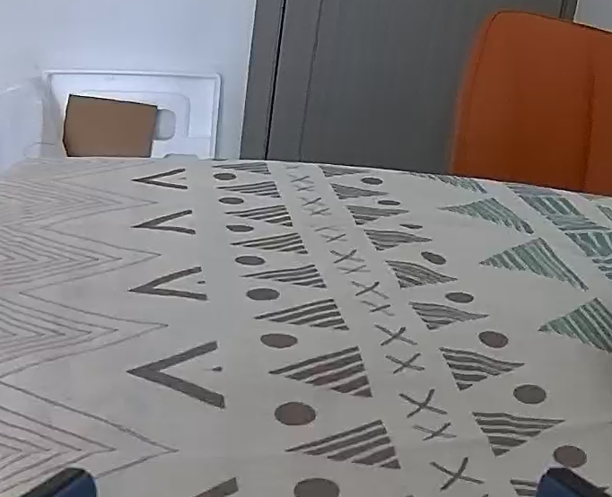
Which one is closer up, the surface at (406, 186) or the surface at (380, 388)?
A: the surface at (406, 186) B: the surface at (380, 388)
B
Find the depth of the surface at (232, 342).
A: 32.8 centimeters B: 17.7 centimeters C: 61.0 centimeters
A
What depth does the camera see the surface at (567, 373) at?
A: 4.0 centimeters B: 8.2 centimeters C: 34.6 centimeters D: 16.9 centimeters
C
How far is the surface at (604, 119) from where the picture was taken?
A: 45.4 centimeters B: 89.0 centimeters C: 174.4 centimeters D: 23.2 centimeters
B
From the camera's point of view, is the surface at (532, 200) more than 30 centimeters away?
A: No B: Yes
B
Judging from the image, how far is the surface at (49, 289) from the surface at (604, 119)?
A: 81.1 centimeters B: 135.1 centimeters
A
